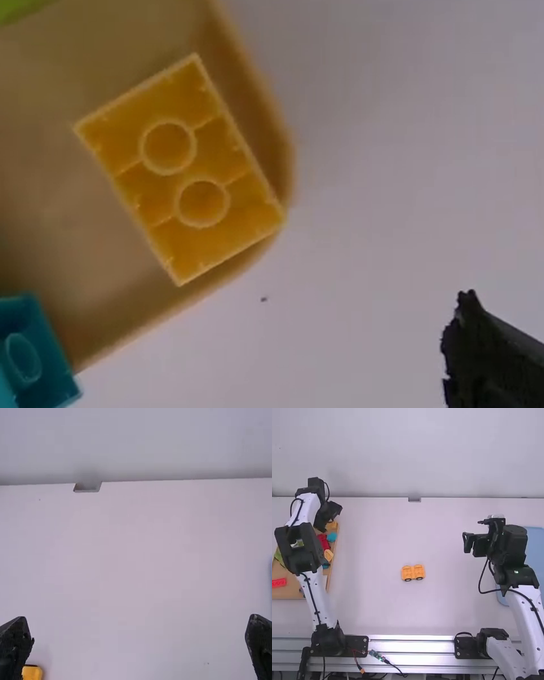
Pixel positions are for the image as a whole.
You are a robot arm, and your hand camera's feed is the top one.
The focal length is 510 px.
Prompt: How much is the width of the upturned yellow brick near (182, 176) (mm)? Just the number.
Response: 32

Prompt: Roughly how long would you say the upturned yellow brick near (182, 176) is (mm)? Just the number.
Response: 48

Prompt: depth from camera for the upturned yellow brick near (182, 176)
Answer in mm. Just the number.
Response: 123

